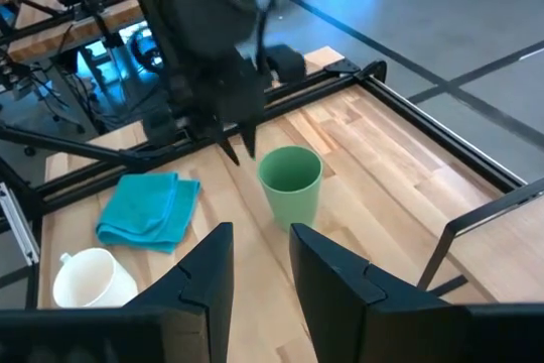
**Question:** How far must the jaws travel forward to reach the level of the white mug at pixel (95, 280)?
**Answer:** About 28.0 cm along the axis.

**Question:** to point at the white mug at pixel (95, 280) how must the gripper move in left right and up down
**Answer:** That's 21.2 cm to the left and 23.4 cm down.

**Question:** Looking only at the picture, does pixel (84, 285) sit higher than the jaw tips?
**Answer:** No.

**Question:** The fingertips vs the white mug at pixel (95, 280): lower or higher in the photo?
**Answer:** The fingertips are higher in the photo.

